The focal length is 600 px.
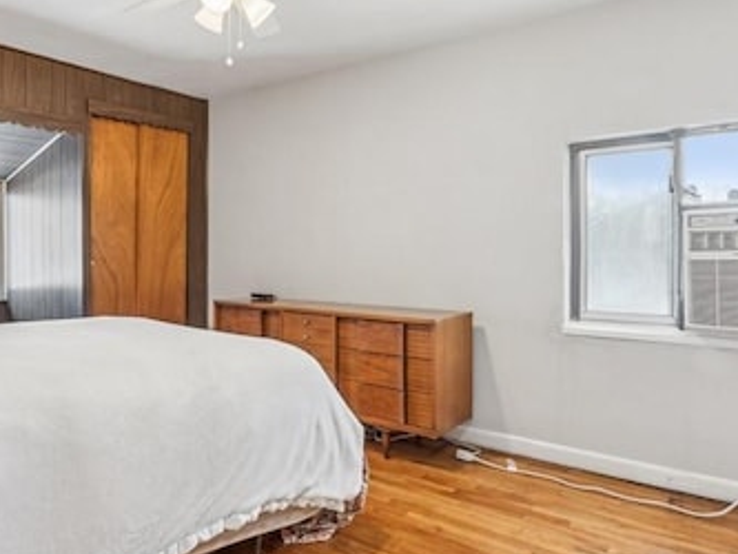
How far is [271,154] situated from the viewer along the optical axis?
435 centimetres

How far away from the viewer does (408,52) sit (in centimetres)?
371

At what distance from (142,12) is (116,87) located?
1.26m

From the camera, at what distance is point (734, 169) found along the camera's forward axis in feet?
9.88

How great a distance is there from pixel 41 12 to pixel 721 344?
3620 mm

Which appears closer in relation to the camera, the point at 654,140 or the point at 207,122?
the point at 654,140

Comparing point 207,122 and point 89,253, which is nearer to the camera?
point 89,253

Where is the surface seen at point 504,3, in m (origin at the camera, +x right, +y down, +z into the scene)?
(0.64, -1.37, 3.05)

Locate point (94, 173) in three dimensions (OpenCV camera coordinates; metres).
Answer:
(-1.91, -0.71, 3.83)

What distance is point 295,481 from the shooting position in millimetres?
2087

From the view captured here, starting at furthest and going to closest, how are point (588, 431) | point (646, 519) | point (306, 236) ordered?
point (306, 236)
point (588, 431)
point (646, 519)

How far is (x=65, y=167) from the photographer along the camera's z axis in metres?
4.00

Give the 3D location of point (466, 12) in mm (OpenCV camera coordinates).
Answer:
(475, -1372, 3135)

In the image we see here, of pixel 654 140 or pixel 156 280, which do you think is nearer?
pixel 654 140

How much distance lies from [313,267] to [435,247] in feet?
3.08

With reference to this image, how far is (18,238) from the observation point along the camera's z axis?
15.7ft

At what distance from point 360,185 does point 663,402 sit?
6.64 ft

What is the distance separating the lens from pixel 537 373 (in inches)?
135

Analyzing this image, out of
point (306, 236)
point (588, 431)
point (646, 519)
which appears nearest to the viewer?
point (646, 519)

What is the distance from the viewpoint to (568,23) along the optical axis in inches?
128

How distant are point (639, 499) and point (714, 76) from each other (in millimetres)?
1929

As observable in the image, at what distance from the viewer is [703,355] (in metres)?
3.04

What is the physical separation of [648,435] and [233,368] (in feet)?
7.08
